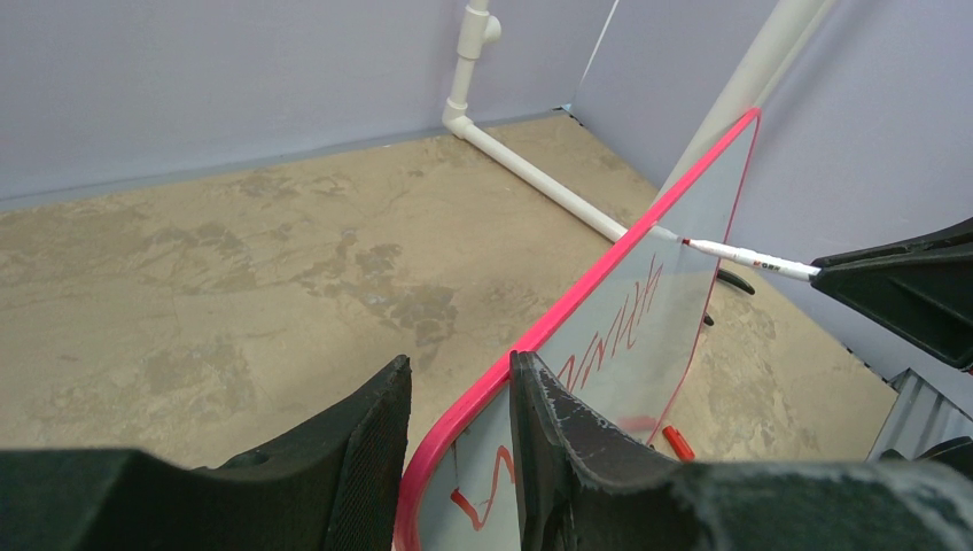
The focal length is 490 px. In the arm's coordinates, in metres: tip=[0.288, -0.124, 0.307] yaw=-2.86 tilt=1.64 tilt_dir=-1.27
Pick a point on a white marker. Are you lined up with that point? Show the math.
White marker: pixel (795, 270)
Going straight down, the gripper lands: below the picture
Error right in the picture ≈ 0.201 m
Error up in the picture ≈ 0.120 m
Picture right, in the arm's axes = (cos(yaw), sin(yaw)) = (cos(-2.86), sin(-2.86)) = (-0.961, -0.278)
Picture up, in the arm's axes = (-sin(yaw), cos(yaw)) = (0.278, -0.961)
Move = error right · picture right + error up · picture up = 0.201 · (-0.961, -0.278) + 0.120 · (0.278, -0.961) = (-0.160, -0.171) m
Target = tip + move = (0.288, -0.124) + (-0.160, -0.171) = (0.128, -0.295) m
Distance to move = √((-0.160)² + (-0.171)²) = 0.234 m
Lined up (within 0.02 m)? 0.234 ≥ 0.02, so no
